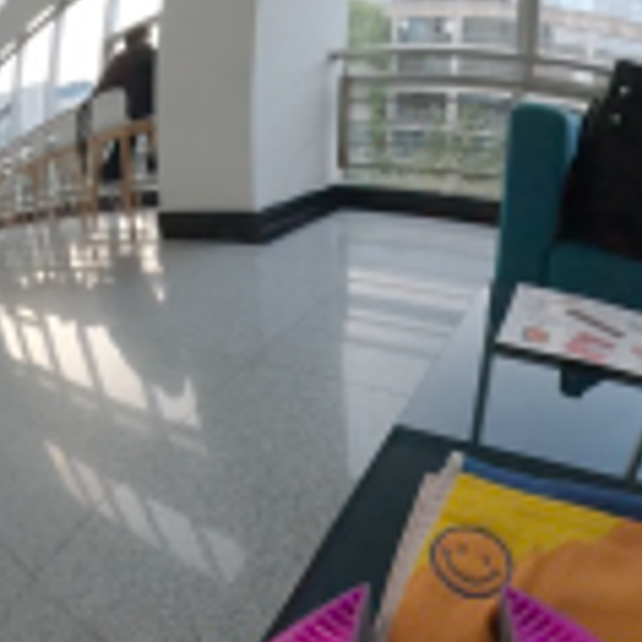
- Tell me the distance from the camera to the spot at [323, 307]. A rough figure will do.
- 1.7m
- camera to the spot at [465, 263] longer than camera to the spot at [165, 639]?
- yes
- I'd like to know which is nearer the camera: the spot at [541, 209] or the spot at [329, 204].
- the spot at [541, 209]
- how far is it the spot at [541, 209] to the spot at [437, 35]
A rough figure will do.
- 2.4m
- is the spot at [78, 454] nearer to camera compared to the spot at [437, 35]
- yes
- Now find how far the spot at [165, 639] is from the spot at [329, 204]. A rough figure will do.
- 2.7m
- Distance, the spot at [323, 307] to the spot at [465, 263]? A rough figure will do.
- 0.7m
